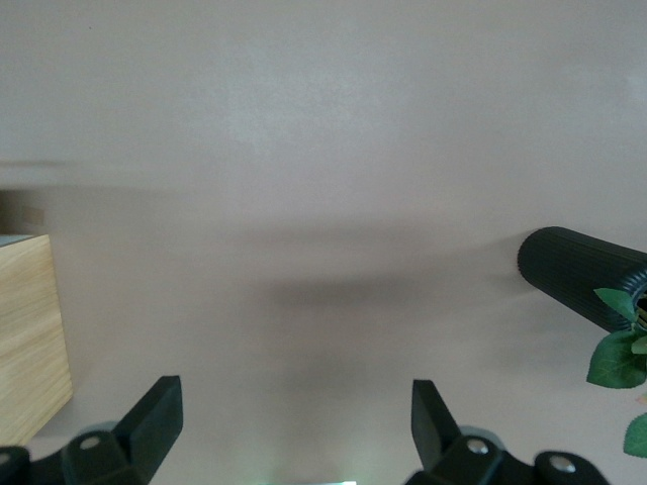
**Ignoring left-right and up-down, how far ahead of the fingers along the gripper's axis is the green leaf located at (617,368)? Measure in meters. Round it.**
Something like 0.17 meters.

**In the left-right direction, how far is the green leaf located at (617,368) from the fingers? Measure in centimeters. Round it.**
Roughly 27 centimeters to the right for the green leaf located at (617,368).

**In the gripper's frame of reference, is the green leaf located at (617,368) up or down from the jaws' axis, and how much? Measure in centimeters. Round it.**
The up/down offset of the green leaf located at (617,368) from the tool axis, in the tool frame, is 7 centimeters down.

